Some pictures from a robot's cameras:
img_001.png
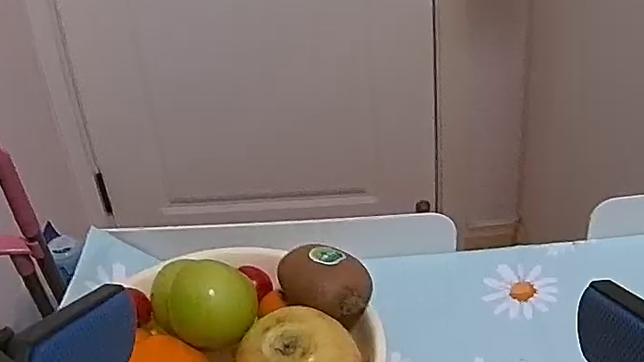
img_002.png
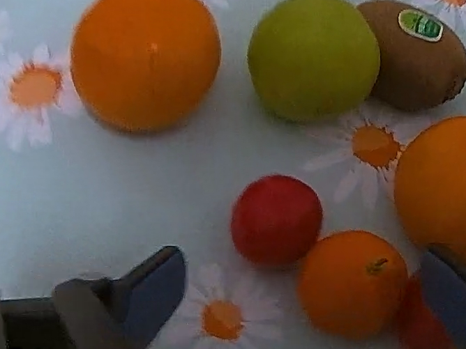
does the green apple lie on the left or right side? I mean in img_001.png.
left
